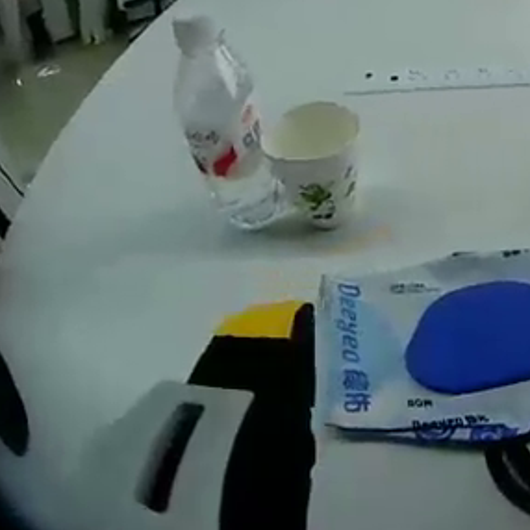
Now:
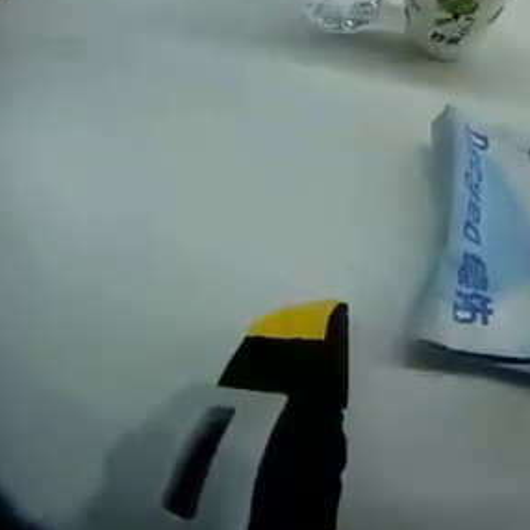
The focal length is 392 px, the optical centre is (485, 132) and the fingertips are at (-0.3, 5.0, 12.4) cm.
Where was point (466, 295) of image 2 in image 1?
[353, 395]
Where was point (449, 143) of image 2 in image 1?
[326, 302]
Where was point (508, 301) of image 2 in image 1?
[383, 394]
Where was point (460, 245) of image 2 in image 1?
[341, 366]
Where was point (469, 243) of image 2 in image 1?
[349, 363]
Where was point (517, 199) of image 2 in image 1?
[386, 323]
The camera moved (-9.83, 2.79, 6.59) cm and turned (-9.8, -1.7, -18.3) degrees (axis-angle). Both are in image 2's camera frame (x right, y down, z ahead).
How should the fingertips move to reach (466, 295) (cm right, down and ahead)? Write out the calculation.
Match in image 1: (353, 395)
Lens distortion: too large to triangulate
Depth ≈ 12.6 cm
Right of the camera ≈ -0.7 cm
Down from the camera ≈ 5.6 cm
Offset = (right, down, depth) - fingertips = (-0.7, 5.6, 12.6) - (-0.3, 5.0, 12.4) = (-0.4, 0.6, 0.2) cm
Would the fingertips close on that exact spot? yes
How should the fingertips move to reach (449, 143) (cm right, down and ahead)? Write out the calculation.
Match in image 1: (326, 302)
Lens distortion: too large to triangulate
Depth ≈ 16.5 cm
Right of the camera = (x - centre x) × depth / focal length = (449 - 485) × 16.5 / 392 = -1.5 cm
Down from the camera = (y - centre y) × depth / focal length = (143 - 132) × 16.5 / 392 = 0.5 cm
Offset = (right, down, depth) - fingertips = (-1.5, 0.5, 16.5) - (-0.3, 5.0, 12.4) = (-1.2, -4.5, 4.1) cm
Would the fingertips close on that exact spot? no
